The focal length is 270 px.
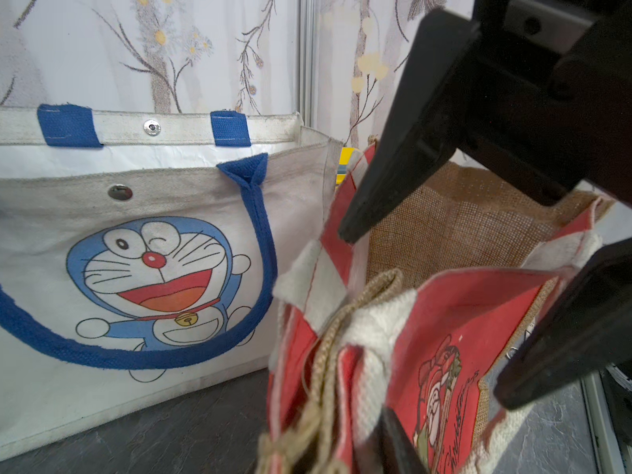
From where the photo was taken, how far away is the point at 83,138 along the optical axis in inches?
9.57

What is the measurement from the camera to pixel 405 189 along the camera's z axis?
103mm

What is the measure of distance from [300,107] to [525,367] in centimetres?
61.9

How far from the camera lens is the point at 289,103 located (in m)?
0.59

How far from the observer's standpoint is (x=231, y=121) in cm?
26.8

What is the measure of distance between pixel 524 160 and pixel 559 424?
12.00 inches

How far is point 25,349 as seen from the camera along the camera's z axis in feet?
0.71

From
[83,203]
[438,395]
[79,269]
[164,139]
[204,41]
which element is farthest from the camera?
[204,41]

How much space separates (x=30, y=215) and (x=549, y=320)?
0.860ft

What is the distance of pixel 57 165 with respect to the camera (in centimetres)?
24.1

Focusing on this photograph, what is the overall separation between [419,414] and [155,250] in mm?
205

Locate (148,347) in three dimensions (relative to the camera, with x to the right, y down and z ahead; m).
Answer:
(-0.142, 0.088, 0.242)

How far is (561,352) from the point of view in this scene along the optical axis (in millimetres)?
68

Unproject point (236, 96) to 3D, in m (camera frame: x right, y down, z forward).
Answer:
(-0.156, -0.266, 0.546)

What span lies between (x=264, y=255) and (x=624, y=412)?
1.286 feet

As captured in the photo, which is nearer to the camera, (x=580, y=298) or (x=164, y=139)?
(x=580, y=298)

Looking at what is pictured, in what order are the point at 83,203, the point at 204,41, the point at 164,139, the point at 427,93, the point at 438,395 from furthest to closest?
the point at 204,41 > the point at 164,139 > the point at 83,203 > the point at 438,395 > the point at 427,93

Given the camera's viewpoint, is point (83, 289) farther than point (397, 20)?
No

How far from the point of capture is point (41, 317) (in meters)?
0.21

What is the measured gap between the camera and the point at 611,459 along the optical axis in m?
0.23

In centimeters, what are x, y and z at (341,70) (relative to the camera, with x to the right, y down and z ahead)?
(5.8, -33.7, 56.5)

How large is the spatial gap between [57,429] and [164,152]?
23.8 centimetres

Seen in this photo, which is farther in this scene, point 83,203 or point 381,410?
point 83,203
